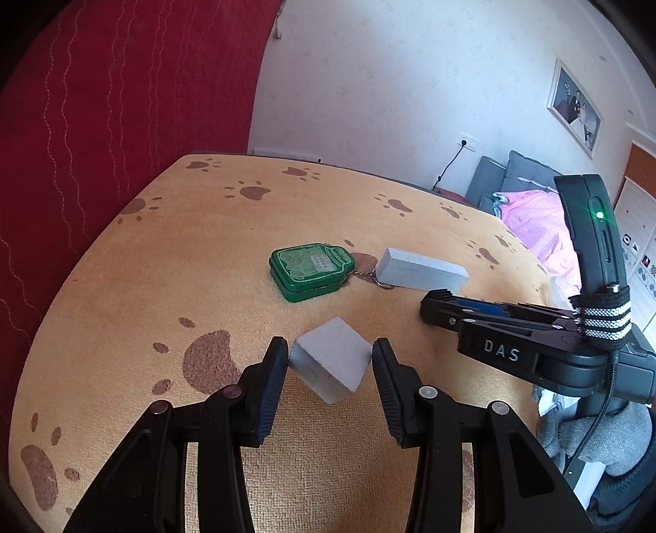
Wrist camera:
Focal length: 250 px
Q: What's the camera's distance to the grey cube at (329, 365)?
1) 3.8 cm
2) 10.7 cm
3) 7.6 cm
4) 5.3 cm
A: 2) 10.7 cm
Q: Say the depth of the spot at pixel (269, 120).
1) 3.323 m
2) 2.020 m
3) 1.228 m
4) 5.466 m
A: 3) 1.228 m
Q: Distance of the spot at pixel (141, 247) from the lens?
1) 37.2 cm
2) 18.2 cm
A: 2) 18.2 cm
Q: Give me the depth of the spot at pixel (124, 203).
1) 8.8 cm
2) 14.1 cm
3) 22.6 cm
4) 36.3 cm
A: 3) 22.6 cm
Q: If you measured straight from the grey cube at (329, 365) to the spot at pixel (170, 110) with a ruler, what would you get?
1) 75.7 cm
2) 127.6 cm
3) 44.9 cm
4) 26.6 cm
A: 3) 44.9 cm
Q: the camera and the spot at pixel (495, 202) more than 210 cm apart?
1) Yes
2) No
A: 2) No
